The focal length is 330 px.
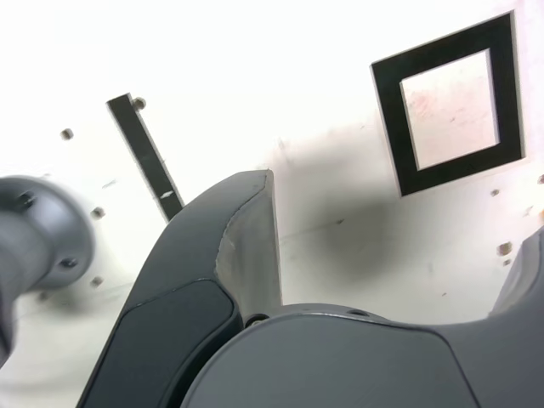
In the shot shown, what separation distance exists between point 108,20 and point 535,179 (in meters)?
0.342

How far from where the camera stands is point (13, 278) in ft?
0.745

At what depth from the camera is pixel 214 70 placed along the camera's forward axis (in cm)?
23.7

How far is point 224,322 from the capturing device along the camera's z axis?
0.215ft

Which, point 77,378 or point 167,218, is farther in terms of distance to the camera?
point 77,378

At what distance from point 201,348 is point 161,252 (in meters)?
0.031

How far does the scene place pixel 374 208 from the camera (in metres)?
0.273

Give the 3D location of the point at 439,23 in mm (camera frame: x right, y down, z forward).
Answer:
(115, -123, 224)

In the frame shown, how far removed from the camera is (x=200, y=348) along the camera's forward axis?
6.2 cm

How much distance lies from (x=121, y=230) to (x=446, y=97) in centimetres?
27.9

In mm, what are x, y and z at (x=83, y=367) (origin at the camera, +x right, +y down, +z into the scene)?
(-193, 169, 341)

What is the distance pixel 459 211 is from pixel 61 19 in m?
0.332

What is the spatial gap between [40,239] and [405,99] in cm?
29.8

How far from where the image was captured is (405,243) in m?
0.284

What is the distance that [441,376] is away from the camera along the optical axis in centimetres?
5.0

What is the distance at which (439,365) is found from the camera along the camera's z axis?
5.1 cm

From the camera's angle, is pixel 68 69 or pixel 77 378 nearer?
pixel 68 69

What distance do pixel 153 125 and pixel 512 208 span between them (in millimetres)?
296

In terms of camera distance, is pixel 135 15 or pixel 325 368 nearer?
pixel 325 368

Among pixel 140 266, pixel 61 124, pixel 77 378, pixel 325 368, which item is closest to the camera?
pixel 325 368

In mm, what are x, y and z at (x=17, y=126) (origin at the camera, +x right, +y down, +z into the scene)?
(-194, -60, 253)

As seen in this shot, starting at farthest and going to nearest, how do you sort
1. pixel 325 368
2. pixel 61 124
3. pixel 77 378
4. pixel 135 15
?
1. pixel 77 378
2. pixel 61 124
3. pixel 135 15
4. pixel 325 368

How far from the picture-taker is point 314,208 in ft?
0.898
